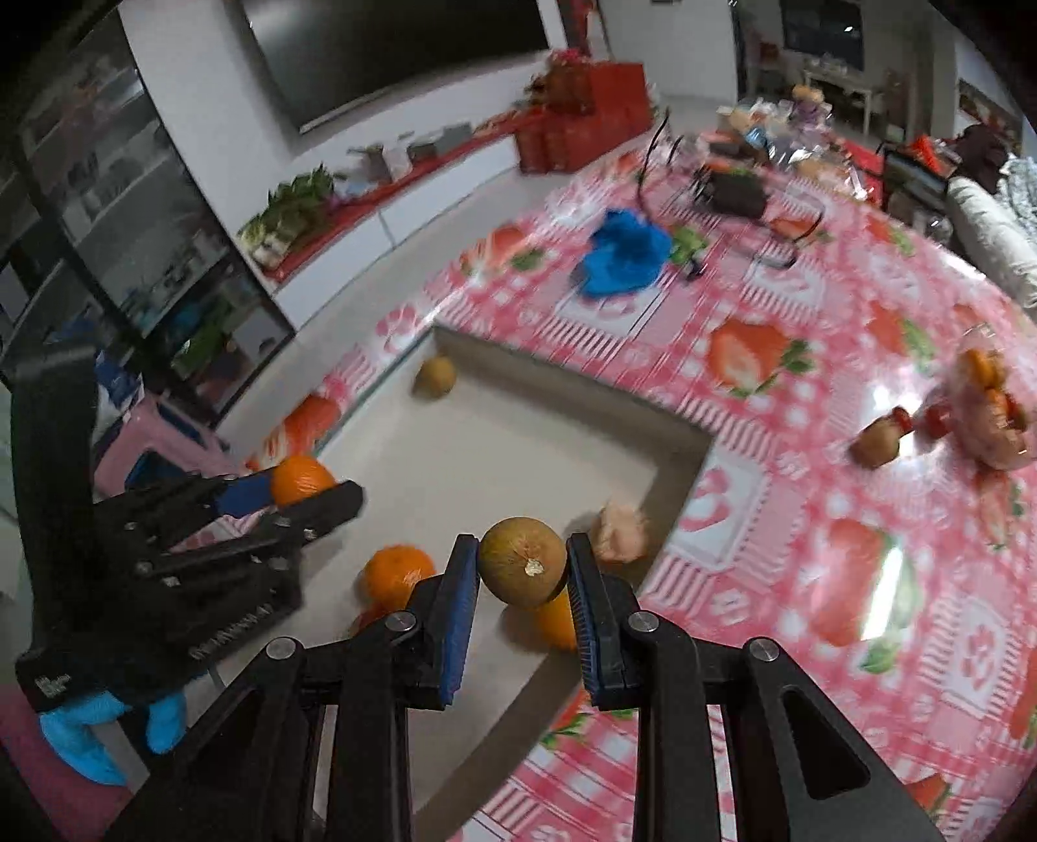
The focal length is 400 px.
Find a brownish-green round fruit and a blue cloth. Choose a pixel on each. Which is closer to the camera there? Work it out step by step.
Brownish-green round fruit: at (520, 550), depth ≈ 10.2 cm
Blue cloth: at (628, 255), depth ≈ 31.4 cm
Depths: 10.2 < 31.4
Closer to the camera: brownish-green round fruit
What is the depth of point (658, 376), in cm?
25.3
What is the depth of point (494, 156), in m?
1.64
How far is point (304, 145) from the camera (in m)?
1.11
